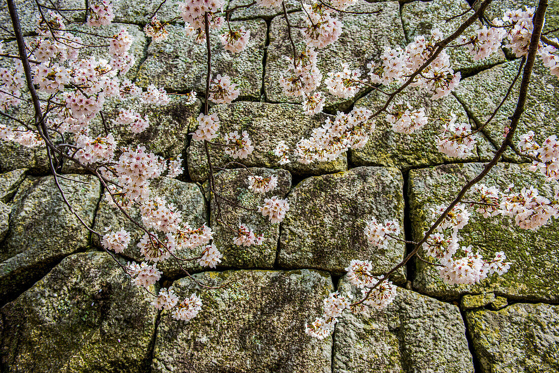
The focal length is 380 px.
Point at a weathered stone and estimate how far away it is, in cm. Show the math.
Location: (261, 137)
Opposite edges: (191, 142), (344, 156)
Span in pixels = √((344 − 191)² + (156 − 142)²) = 154 px
Real span ≈ 61.2 cm
Depth = focal length × real span ÷ span in pixels = 380 × 61.2 ÷ 154 = 151.0 cm
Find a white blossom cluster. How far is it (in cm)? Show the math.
Location: (332, 138)
Opposite edges: (279, 161), (373, 120)
Span in pixels = √((373 − 279)² + (161 − 120)²) = 103 px
Real span ≈ 32.9 cm
Depth = focal length × real span ÷ span in pixels = 380 × 32.9 ÷ 103 = 121.4 cm
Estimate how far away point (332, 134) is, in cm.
119.0
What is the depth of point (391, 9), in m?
1.655
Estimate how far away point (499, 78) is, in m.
1.502
